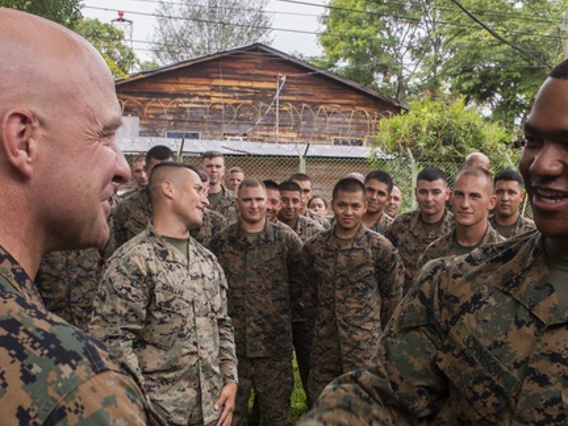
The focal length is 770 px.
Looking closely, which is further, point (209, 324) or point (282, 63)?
point (282, 63)

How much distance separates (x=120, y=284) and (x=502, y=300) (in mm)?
2880

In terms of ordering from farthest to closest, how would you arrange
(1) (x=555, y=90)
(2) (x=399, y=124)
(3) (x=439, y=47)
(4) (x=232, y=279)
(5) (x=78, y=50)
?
(3) (x=439, y=47) → (2) (x=399, y=124) → (4) (x=232, y=279) → (1) (x=555, y=90) → (5) (x=78, y=50)

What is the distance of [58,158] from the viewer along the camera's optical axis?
57.1 inches

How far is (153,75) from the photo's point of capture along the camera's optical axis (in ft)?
83.3

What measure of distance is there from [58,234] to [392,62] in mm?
40703

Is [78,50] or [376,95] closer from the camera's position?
[78,50]

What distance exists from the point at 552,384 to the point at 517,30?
1350 inches

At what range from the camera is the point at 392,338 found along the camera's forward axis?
2151 mm

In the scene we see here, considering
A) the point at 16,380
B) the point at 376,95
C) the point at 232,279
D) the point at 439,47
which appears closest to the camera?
the point at 16,380

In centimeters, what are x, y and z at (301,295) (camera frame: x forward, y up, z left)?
(714, -77, -17)

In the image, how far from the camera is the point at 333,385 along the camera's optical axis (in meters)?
2.14

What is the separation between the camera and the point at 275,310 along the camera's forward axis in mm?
6964

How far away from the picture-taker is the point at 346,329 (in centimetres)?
659

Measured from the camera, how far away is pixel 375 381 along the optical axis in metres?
2.11

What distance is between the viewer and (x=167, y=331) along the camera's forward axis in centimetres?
453

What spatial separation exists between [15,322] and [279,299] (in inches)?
229

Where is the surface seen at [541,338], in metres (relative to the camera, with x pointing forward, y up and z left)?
(1.90, -0.32, -0.65)

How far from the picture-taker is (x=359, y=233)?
6736 mm

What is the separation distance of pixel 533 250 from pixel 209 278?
117 inches

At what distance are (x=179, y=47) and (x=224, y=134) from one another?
19570mm

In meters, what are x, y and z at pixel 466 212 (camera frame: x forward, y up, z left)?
(5.89, 0.00, -1.39)

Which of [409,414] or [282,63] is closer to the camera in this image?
[409,414]
